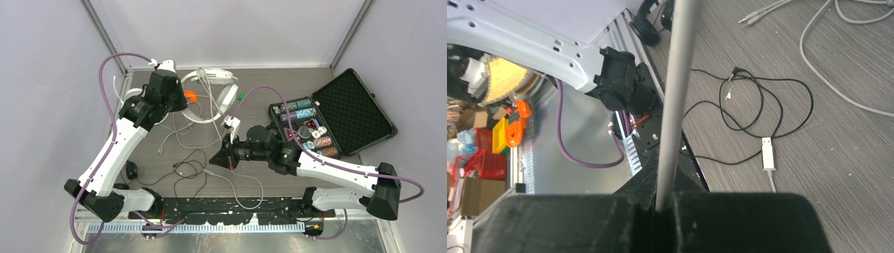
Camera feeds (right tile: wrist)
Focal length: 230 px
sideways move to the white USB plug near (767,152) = right: 14.5 cm
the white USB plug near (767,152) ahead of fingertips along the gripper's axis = 9.9 cm
